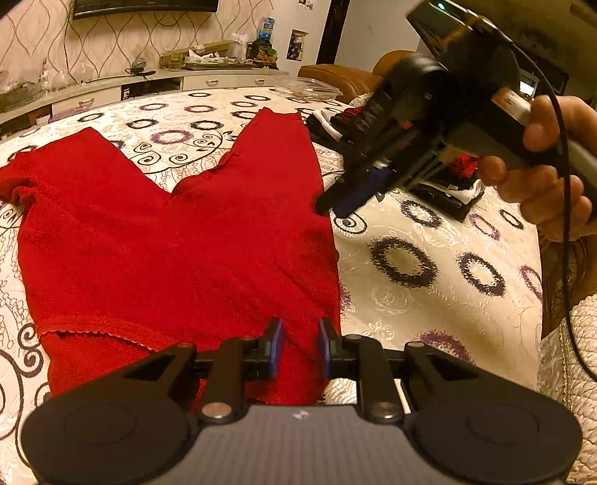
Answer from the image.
From the viewpoint of this photo, pixel 185,95 is 62.5 cm away.
When the bedcover at pixel 414,267 and the brown sofa at pixel 337,77 are compared by distance to the camera, the closer is the bedcover.
Along the camera's viewing axis, pixel 455,326 is 20.1 cm out.
Out of the sideboard at pixel 138,80 and pixel 385,49, the one further from the camera is pixel 385,49.
The bedcover at pixel 414,267 lies at a distance from the sideboard at pixel 138,80 of about 194.4 cm.
Between pixel 243,207 and pixel 321,29, the one more in the foreground is pixel 243,207.
